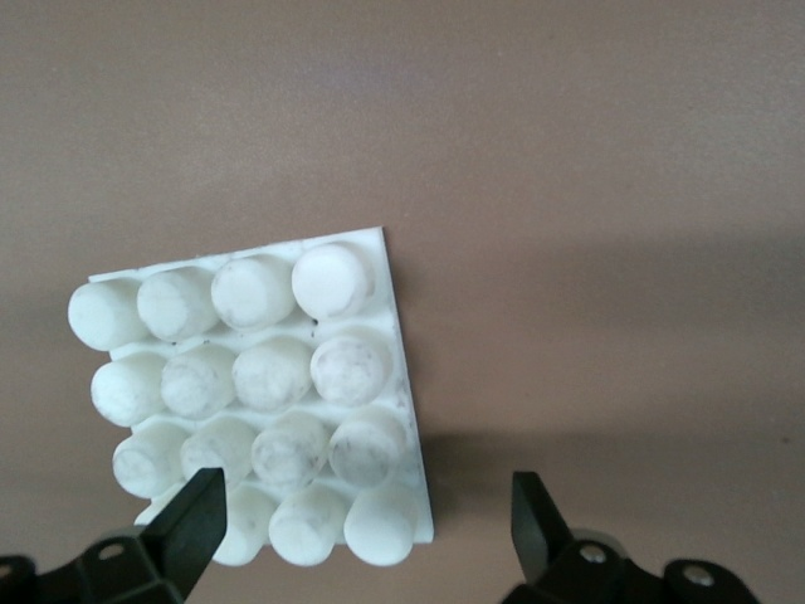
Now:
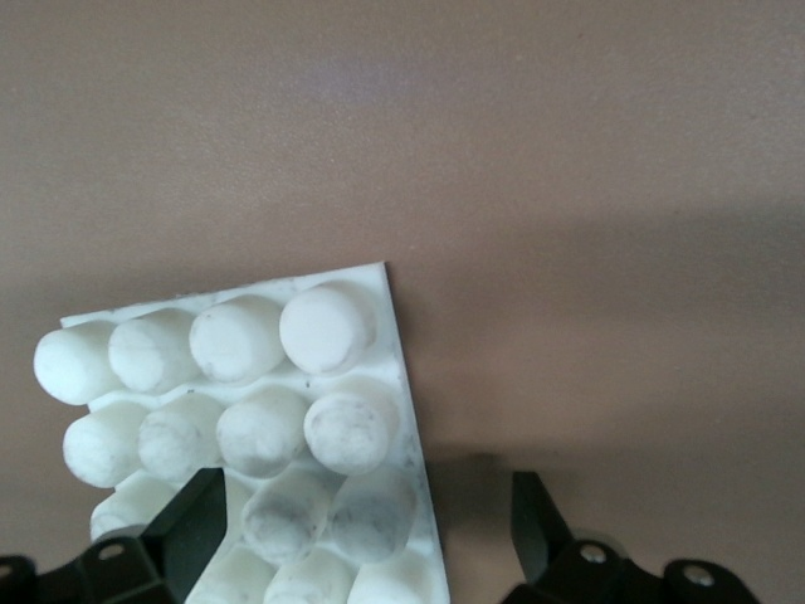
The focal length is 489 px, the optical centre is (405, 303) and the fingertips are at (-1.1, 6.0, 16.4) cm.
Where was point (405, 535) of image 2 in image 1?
[396, 465]
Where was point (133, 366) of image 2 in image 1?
[160, 313]
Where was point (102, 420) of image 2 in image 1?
[128, 365]
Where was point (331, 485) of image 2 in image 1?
[331, 425]
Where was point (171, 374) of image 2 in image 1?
[194, 321]
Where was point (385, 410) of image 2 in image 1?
[381, 353]
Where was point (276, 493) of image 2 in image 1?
[283, 428]
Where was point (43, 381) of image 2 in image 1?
[76, 328]
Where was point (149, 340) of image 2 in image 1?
[175, 289]
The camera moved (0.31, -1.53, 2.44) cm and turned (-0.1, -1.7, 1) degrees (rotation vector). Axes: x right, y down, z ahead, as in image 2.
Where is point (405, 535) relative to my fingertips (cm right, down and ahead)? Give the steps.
In image 1: (396, 465)
Lens distortion: small
Without the rotation = (396, 465) rotated by (0.1, 1.7, -1) degrees = (413, 464)
Parallax in y = 464 - 535 = -71 px
Pixels from centre = 464 - 303 = 161 px
Depth = (focal length * move down - pixels from centre * move ahead) / parallax = (489 * (-1.53) - 161 * 2.44) / (-71) = (-748.17 - 392.84) / (-71) = -1141.01 / (-71) = 16.1 cm
Right of the camera = (x - centre x) * depth / focal length = (405 - 405) * 16.1 / 489 = 0.0 cm
Down from the camera = (y - centre y) * depth / focal length = (535 - 303) * 16.1 / 489 = 7.6 cm
Offset = (right, down, depth) - fingertips = (0.0, 7.6, 16.1) - (-1.1, 6.0, 16.4) = (1.1, 1.6, -0.3) cm
Between the fingers? maybe
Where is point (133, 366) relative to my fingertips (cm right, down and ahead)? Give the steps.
In image 1: (160, 313)
Lens distortion: small
Without the rotation = (160, 313) rotated by (0.1, 1.7, -1) degrees = (178, 316)
Parallax in y = 316 - 366 = -50 px
Pixels from centre = 316 - 303 = 13 px
Depth = (focal length * move down - pixels from centre * move ahead) / parallax = (489 * (-1.53) - 13 * 2.44) / (-50) = (-748.17 - 31.72) / (-50) = -779.89 / (-50) = 15.6 cm
Right of the camera = (x - centre x) * depth / focal length = (133 - 405) * 15.6 / 489 = -8.7 cm
Down from the camera = (y - centre y) * depth / focal length = (366 - 303) * 15.6 / 489 = 2.0 cm
Offset = (right, down, depth) - fingertips = (-8.7, 2.0, 15.6) - (-1.1, 6.0, 16.4) = (-7.6, -4.0, -0.8) cm
Between the fingers? no
